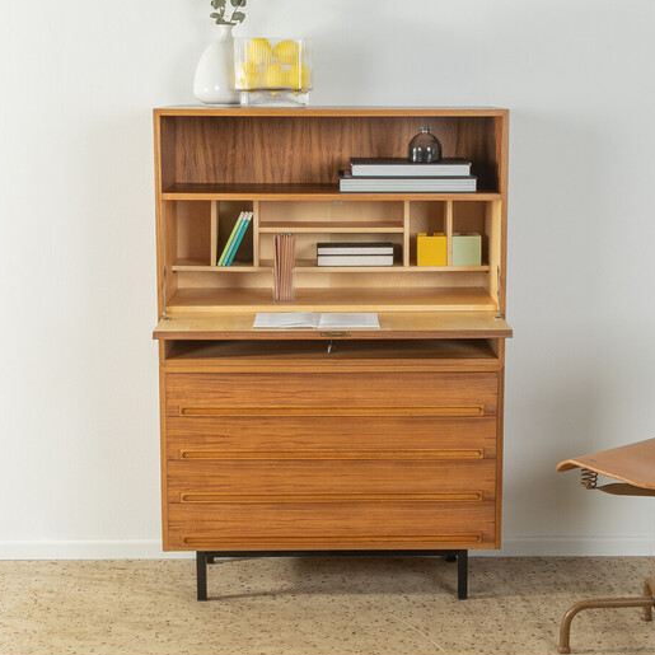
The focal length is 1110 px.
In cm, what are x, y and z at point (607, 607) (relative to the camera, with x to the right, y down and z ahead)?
(89, 89, 359)

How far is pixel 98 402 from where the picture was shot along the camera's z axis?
4212 millimetres

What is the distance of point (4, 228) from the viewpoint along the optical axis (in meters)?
4.08

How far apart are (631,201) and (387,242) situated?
0.91 m

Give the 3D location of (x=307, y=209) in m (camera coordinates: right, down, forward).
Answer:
(-0.07, -0.43, 4.07)

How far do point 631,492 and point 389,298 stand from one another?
1083 millimetres

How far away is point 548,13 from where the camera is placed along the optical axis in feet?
13.0

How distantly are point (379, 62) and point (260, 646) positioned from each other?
2051mm

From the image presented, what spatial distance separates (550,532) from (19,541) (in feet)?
6.63

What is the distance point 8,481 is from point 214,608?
998 millimetres

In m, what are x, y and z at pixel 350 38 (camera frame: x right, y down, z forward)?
(0.08, -1.04, 3.98)

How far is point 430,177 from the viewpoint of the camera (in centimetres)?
380

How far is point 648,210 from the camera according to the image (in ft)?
13.4

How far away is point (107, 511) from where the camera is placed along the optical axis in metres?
4.28

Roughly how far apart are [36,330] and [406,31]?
175 centimetres

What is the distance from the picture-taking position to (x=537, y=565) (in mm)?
4191

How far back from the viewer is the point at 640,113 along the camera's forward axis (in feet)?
13.2

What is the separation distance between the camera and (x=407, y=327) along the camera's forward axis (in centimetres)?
368
